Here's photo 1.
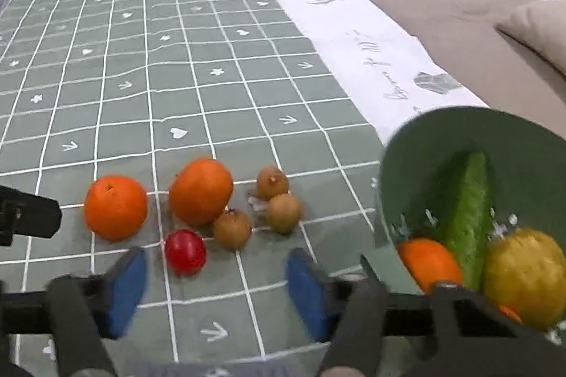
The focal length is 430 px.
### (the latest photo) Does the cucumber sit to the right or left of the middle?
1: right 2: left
1

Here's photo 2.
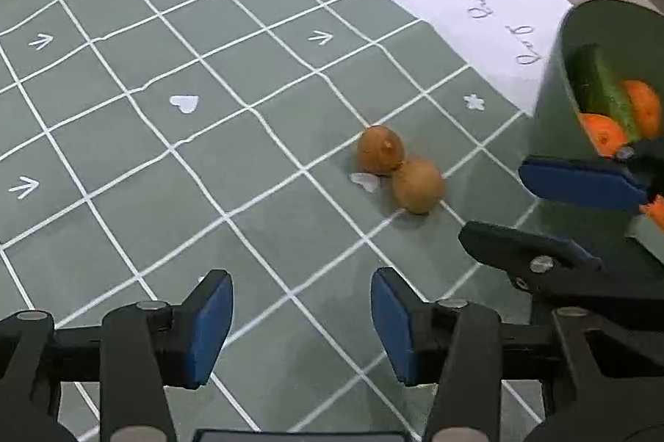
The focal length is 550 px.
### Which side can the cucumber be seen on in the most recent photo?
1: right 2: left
1

